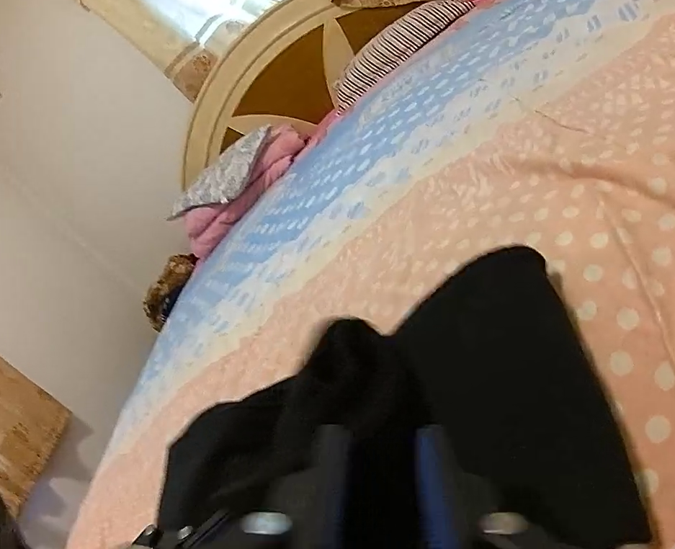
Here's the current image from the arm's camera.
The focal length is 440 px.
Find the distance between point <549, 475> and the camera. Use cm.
I'd estimate 11 cm.

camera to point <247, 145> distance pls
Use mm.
Around 1529 mm.

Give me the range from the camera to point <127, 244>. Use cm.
About 223 cm from the camera.

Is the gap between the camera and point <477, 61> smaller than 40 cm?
No

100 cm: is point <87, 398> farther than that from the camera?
Yes

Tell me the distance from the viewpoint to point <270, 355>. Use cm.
Approximately 45 cm.

